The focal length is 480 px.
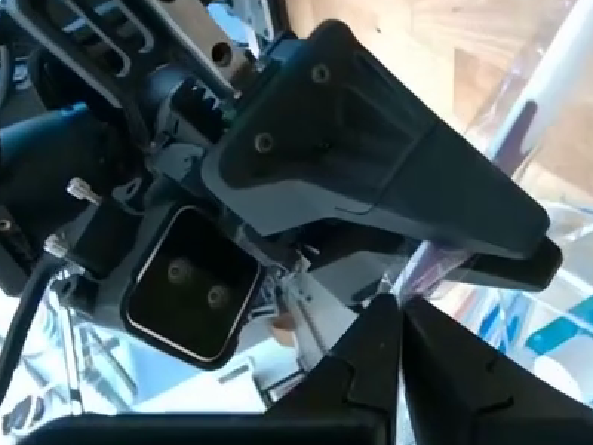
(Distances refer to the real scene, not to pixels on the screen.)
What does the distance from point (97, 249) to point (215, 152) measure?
0.183ft

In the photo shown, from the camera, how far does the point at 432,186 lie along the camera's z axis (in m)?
0.109

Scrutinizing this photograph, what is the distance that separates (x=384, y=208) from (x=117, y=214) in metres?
0.090

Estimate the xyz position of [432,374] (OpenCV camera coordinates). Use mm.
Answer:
(21, 24, 73)

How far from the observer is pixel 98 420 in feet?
0.126

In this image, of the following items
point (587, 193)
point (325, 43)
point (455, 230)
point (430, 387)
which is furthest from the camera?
point (587, 193)

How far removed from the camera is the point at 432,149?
0.112 meters

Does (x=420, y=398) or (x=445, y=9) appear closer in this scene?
(x=420, y=398)

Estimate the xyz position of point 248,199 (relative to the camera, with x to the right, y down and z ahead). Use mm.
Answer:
(-12, -6, 129)

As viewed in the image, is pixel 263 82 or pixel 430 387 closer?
pixel 430 387

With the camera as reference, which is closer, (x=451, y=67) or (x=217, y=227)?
(x=217, y=227)

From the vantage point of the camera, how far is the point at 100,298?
152mm

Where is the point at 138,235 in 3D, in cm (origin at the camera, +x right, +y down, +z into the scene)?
(-4.9, 0.4, 15.8)

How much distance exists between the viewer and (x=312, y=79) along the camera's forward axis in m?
0.128

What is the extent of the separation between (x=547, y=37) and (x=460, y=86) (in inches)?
3.35

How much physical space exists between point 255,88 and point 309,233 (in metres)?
0.055

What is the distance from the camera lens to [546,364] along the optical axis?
171 millimetres

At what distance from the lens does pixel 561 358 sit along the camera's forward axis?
16.8 centimetres

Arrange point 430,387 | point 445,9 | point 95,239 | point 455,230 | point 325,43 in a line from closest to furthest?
point 430,387 < point 455,230 < point 325,43 < point 95,239 < point 445,9

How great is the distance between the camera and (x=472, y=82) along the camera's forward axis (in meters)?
0.289

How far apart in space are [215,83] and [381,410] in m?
0.101

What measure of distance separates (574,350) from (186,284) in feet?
0.465

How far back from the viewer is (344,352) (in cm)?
7.5
